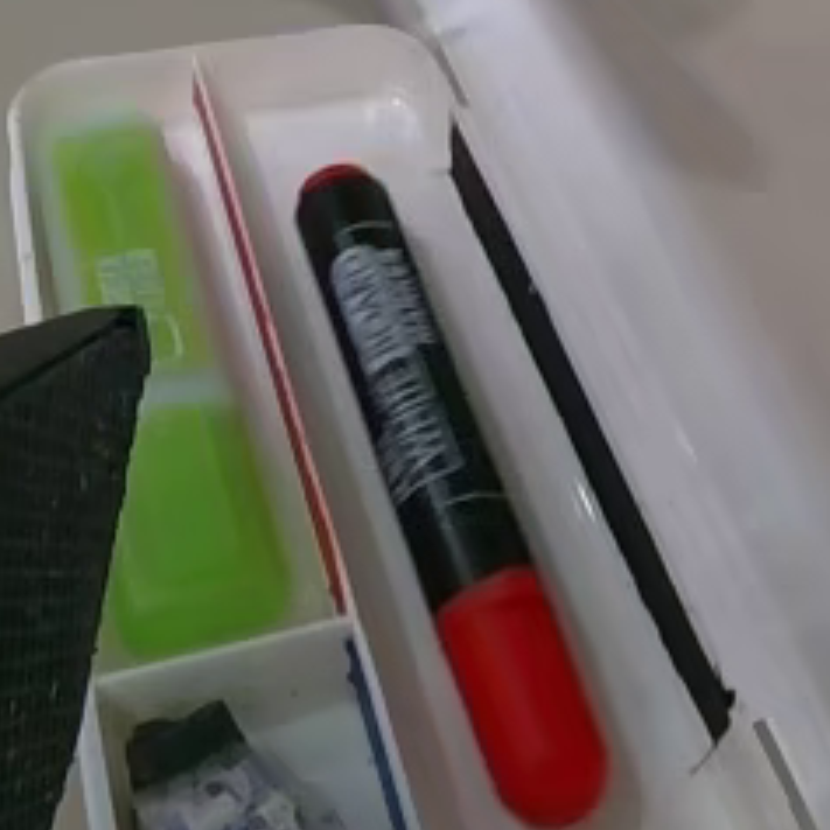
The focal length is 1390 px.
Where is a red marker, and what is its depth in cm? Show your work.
Position in the image: (443, 530)
Edges: (395, 518), (497, 480)
Apparent span = sqrt((497 - 395)**2 + (518 - 480)**2) = 109 px
Real span ~ 1.8 cm
Distance from the camera = focal length * real span / apparent span = 1390 * 1.8 / 109 = 23.0 cm
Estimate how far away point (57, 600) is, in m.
0.083
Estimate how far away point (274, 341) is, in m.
0.256
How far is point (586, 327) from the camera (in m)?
0.251
